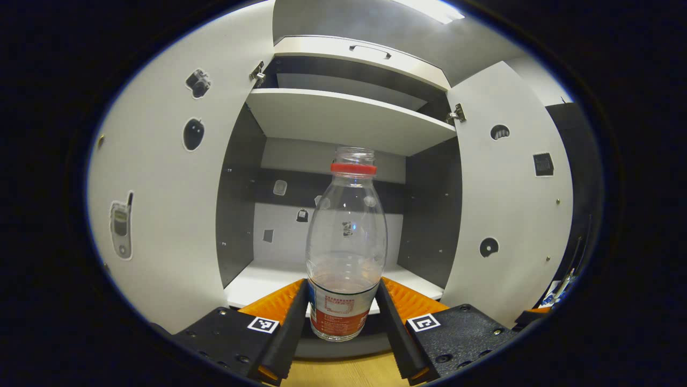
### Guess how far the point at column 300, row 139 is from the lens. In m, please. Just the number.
0.500

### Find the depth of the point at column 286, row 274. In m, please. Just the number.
0.404

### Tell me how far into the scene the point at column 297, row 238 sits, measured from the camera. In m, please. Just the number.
0.500

